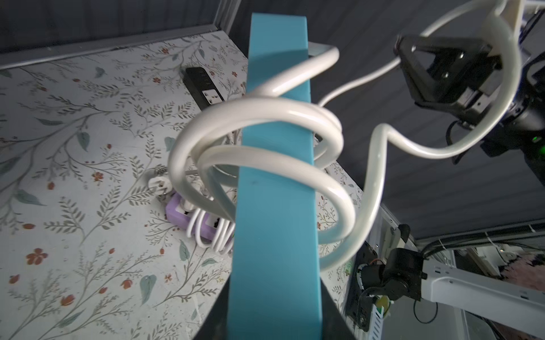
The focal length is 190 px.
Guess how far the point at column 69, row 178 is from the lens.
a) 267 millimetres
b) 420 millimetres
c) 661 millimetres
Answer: a)
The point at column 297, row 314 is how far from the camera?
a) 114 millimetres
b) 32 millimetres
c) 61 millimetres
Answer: c)
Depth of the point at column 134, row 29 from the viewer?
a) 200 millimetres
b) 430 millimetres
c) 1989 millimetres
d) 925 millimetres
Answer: b)
